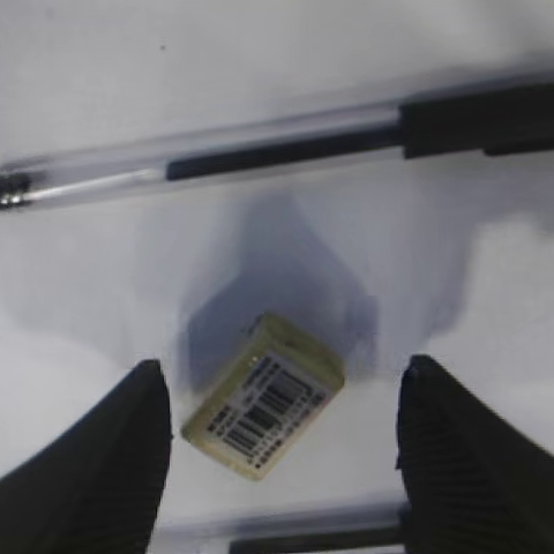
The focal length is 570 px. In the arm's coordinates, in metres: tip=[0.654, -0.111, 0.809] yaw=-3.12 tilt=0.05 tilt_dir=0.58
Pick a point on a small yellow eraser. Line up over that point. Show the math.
Small yellow eraser: at (263, 412)
Spot straight below the gripper: (279, 373)
Error right in the picture ≈ -0.003 m
Error up in the picture ≈ -0.008 m
Picture right, in the arm's axes = (cos(yaw), sin(yaw)) = (cos(-3.12), sin(-3.12)) = (-1.000, -0.022)
Picture up, in the arm's axes = (-sin(yaw), cos(yaw)) = (0.022, -1.000)
Move = error right · picture right + error up · picture up = -0.003 · (-1.000, -0.022) + (-0.008) · (0.022, -1.000) = (0.003, 0.008) m
Target = tip + move = (0.654, -0.111) + (0.003, 0.008) = (0.657, -0.103) m
Distance to move = √(0.003² + 0.008²) = 0.009 m
Already lined up (within 0.02 m)? 0.009 < 0.02, so yes
